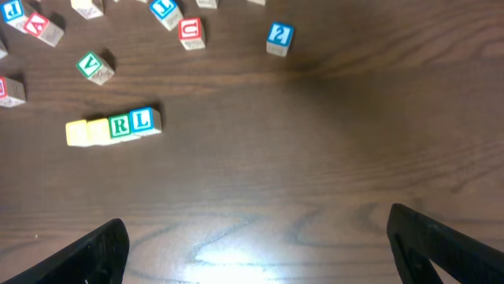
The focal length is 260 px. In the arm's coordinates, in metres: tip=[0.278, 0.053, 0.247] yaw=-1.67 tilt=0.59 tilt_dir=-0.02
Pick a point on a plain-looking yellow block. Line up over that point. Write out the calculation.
Plain-looking yellow block: pixel (77, 136)
Where the gripper would land: (259, 197)
Offset right in the image ≈ -0.244 m
Offset up in the image ≈ 0.077 m
Image right, in the arm's axes = (cos(yaw), sin(yaw)) = (cos(-1.67), sin(-1.67)) = (-0.099, -0.995)
Image up, in the arm's axes = (-sin(yaw), cos(yaw)) = (0.995, -0.099)
Move = offset right × image right + offset up × image up = -0.244 × (-0.099, -0.995) + 0.077 × (0.995, -0.099) = (0.101, 0.235) m
Goal = tip + move = (0.278, 0.053) + (0.101, 0.235) = (0.379, 0.288) m
Length of the move = √(0.101² + 0.235²) = 0.256 m
Lined up before the move (within 0.02 m)? 0.256 ≥ 0.02, so no
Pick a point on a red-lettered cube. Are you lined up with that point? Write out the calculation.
Red-lettered cube: pixel (191, 31)
Where the gripper would land: (259, 197)
Offset right in the image ≈ -0.093 m
Offset up in the image ≈ 0.221 m
Image right, in the arm's axes = (cos(yaw), sin(yaw)) = (cos(-1.67), sin(-1.67)) = (-0.099, -0.995)
Image up, in the arm's axes = (-sin(yaw), cos(yaw)) = (0.995, -0.099)
Move = offset right × image right + offset up × image up = -0.093 × (-0.099, -0.995) + 0.221 × (0.995, -0.099) = (0.229, 0.071) m
Goal = tip + move = (0.278, 0.053) + (0.229, 0.071) = (0.507, 0.124) m
Length of the move = √(0.229² + 0.071²) = 0.240 m
Lined up (within 0.02 m)? 0.240 ≥ 0.02, so no
